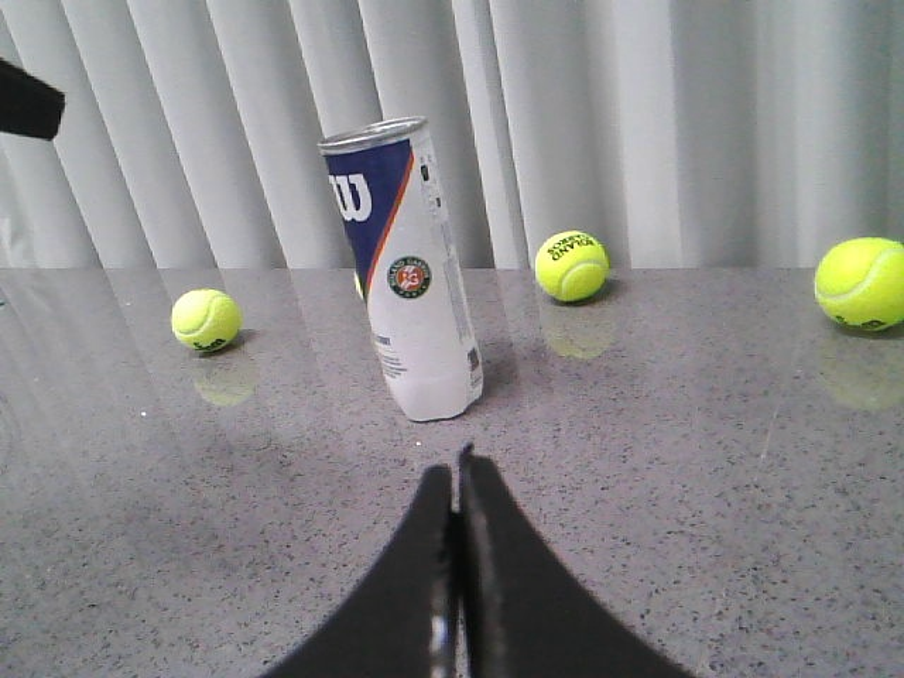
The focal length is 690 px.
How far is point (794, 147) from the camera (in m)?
0.624
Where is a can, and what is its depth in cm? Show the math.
Position in the image: (407, 276)
Opposite edges: (359, 285), (458, 257)
Span in the image = √((458 − 359)² + (285 − 257)²) = 103 px
Physical span ≈ 6.9 cm
Depth = focal length × physical span / span in the image = 690 × 6.9 / 103 = 46.2 cm
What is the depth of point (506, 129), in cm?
73.2
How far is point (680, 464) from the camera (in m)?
0.405
